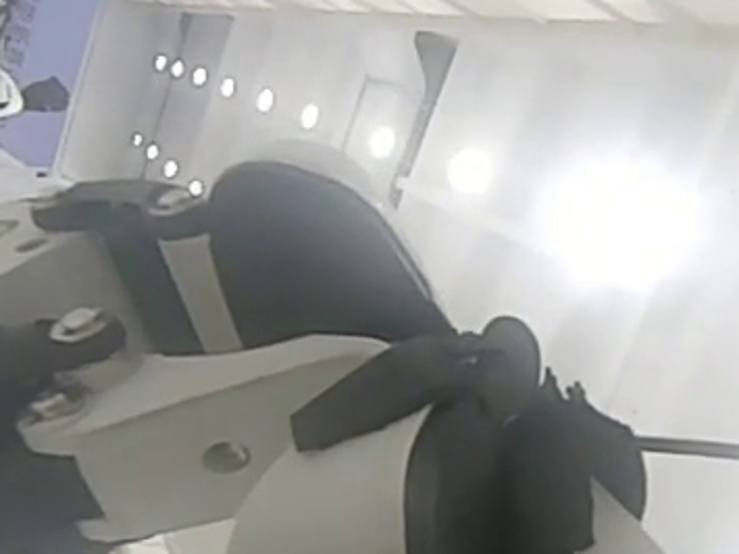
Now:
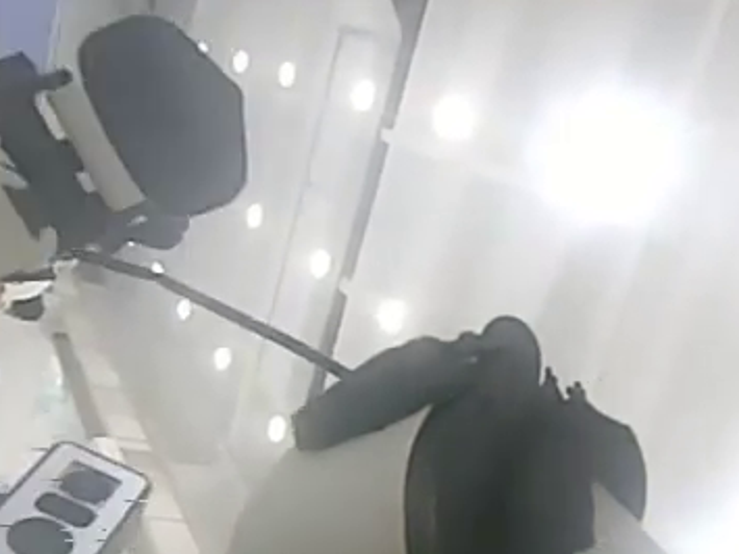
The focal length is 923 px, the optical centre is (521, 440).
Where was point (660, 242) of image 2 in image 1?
[666, 309]
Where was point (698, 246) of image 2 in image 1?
[702, 316]
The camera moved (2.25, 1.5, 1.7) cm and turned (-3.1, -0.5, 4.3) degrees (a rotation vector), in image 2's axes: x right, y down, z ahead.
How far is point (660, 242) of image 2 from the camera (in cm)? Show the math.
Same point in image 1: (666, 309)
Lens distortion: small
Without the rotation = (666, 309) rotated by (3.1, 0.5, -4.3) degrees = (663, 246)
Parallax in y = 246 - 242 = 4 px, too small to triangulate
Depth by eye: about 523.2 cm
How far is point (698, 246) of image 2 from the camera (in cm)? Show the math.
Same point in image 1: (702, 316)
Lens distortion: small
Without the rotation = (702, 316) rotated by (3.1, 0.5, -4.3) degrees = (700, 251)
Parallax in y = 251 - 246 = 5 px, too small to triangulate
Depth by eye: about 506.1 cm
